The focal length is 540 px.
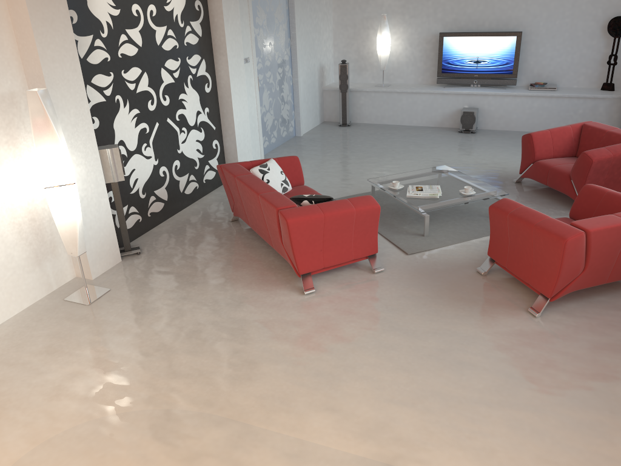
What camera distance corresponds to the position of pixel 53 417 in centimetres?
337

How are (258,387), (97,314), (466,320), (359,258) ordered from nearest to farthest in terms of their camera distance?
(258,387) → (466,320) → (97,314) → (359,258)

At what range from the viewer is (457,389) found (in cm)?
345

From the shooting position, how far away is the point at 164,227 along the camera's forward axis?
19.8 feet

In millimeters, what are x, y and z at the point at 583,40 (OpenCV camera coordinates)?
(4481, -3148, 8821)

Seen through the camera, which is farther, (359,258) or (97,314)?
(359,258)

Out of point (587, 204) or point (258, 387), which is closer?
point (258, 387)

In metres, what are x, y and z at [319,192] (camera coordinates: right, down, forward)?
(0.11, -0.52, 6.88)

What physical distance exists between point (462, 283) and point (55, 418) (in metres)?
3.26

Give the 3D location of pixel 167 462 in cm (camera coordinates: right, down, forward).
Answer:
(-80, 129, 301)

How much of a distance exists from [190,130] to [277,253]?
84.2 inches

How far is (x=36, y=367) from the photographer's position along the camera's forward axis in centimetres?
384

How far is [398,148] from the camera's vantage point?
28.0 ft

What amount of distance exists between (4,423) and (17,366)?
60 cm

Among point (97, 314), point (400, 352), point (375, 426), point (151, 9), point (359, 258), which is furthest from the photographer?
point (151, 9)

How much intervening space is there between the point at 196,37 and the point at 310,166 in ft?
7.99

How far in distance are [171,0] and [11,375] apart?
4133mm

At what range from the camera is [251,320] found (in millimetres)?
4278

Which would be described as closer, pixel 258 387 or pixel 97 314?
pixel 258 387

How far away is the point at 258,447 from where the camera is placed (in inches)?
122

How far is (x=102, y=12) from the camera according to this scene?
16.3 feet

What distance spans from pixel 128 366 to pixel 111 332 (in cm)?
51

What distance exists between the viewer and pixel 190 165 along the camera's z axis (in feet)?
21.5
